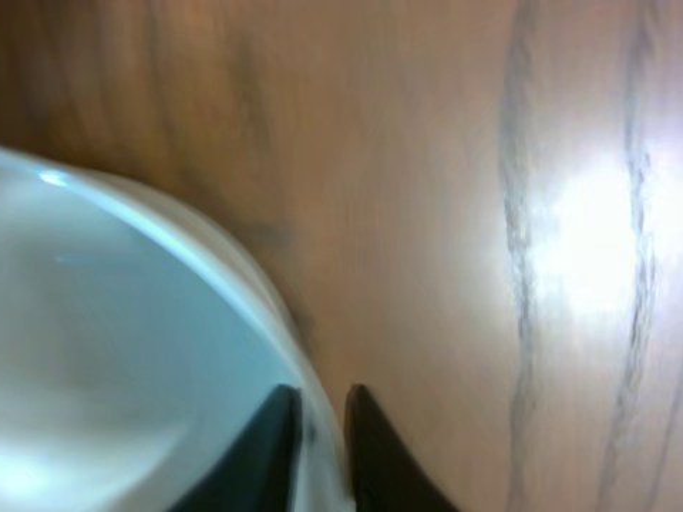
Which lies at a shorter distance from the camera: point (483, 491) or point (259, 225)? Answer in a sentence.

In this photo, of point (483, 491) and point (259, 225), the one closer to the camera is point (259, 225).

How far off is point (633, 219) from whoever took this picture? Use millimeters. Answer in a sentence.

The distance from the camera to point (633, 219) is 107mm.

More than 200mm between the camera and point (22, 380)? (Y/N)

N

